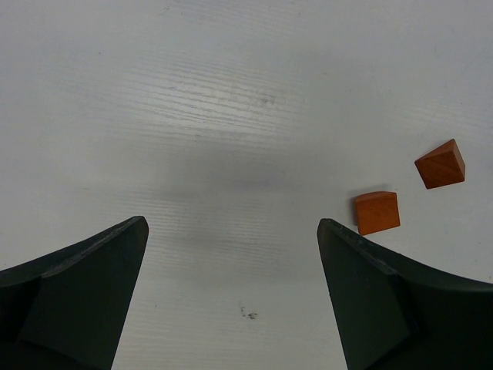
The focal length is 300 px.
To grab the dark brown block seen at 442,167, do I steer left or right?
right
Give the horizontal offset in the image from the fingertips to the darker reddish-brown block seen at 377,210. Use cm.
right by 11.5
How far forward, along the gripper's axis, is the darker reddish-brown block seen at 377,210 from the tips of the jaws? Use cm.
6.1
